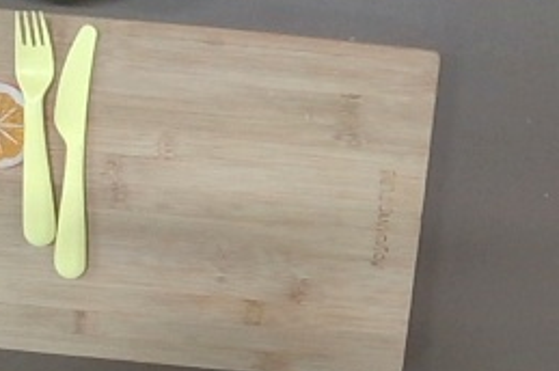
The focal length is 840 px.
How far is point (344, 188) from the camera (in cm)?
57.6
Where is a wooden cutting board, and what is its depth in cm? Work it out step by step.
Location: (260, 162)
Edge pixels: (168, 362), (202, 28)
Size in pixels = √((202 - 168)² + (362 - 28)²) = 336 px
Physical size ≈ 23.6 cm
Depth = focal length × physical size / size in pixels = 840 × 23.6 / 336 = 59.0 cm
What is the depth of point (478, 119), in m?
0.58
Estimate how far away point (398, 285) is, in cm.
58.8
